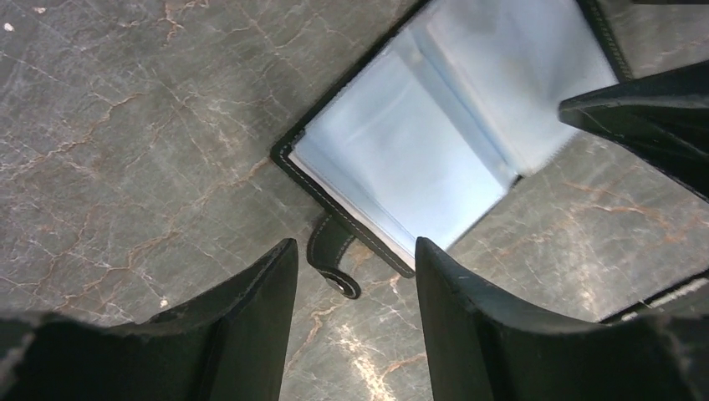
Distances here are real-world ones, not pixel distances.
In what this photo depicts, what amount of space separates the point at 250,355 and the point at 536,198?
0.179 m

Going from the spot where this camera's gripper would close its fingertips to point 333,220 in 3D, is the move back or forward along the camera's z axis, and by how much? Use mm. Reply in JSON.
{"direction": "forward", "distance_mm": 35}

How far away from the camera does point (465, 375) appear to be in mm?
78

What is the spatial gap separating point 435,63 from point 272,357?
0.437 feet

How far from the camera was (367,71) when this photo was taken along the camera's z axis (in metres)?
0.156

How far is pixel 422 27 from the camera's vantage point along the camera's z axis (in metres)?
0.155

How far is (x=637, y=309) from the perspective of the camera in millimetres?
254

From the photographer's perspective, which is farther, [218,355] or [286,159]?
[286,159]

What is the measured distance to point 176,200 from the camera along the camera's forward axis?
16.9 cm

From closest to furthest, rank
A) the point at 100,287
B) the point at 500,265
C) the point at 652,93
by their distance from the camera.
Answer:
the point at 652,93, the point at 100,287, the point at 500,265

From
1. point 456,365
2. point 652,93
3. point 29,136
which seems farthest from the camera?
point 29,136

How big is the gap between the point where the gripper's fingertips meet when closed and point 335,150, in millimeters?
46

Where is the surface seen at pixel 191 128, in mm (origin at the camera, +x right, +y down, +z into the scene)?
(-74, -32, 159)

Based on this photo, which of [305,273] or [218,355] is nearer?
[218,355]

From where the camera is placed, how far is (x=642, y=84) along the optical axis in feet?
0.409

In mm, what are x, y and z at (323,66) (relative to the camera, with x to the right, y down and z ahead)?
(-16, -60, 159)

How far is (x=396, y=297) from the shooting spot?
21.2 cm

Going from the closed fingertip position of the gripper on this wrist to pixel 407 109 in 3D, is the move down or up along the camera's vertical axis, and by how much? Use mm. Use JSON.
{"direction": "up", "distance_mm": 60}

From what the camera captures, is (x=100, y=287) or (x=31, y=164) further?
(x=100, y=287)

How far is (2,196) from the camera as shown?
154 millimetres

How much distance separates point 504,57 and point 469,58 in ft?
0.057

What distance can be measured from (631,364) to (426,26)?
151mm

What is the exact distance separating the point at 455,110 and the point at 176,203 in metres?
0.137

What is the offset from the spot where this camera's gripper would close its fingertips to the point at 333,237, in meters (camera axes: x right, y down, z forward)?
(-0.012, 0.000, 0.037)

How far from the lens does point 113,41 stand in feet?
0.465

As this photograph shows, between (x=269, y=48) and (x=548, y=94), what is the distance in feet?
0.437

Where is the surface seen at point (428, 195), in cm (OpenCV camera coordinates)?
(3.4, -0.3, 18.0)
